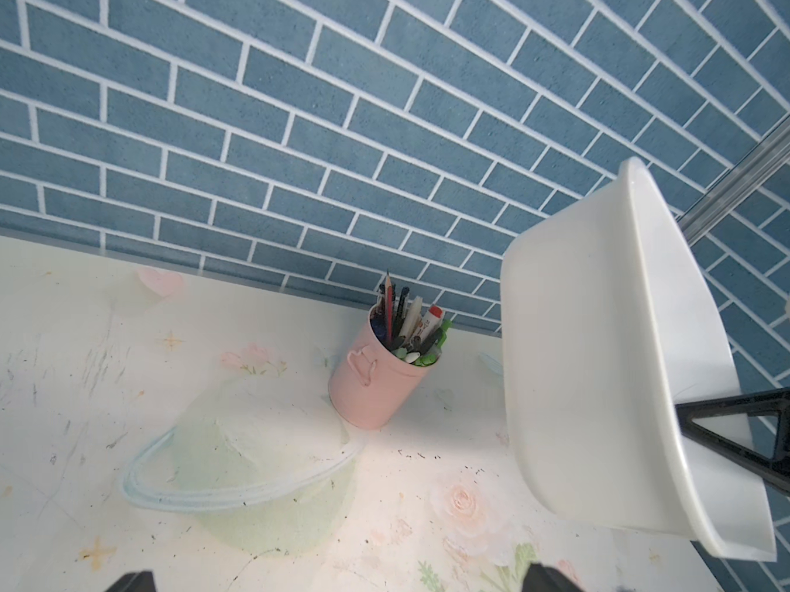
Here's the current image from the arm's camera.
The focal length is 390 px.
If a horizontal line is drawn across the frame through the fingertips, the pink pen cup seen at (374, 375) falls above it.
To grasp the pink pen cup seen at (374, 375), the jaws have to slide right.
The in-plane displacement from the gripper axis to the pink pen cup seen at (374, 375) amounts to 4.0 cm right and 12.7 cm down.
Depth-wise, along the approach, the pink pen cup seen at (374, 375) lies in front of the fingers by 30.9 cm.
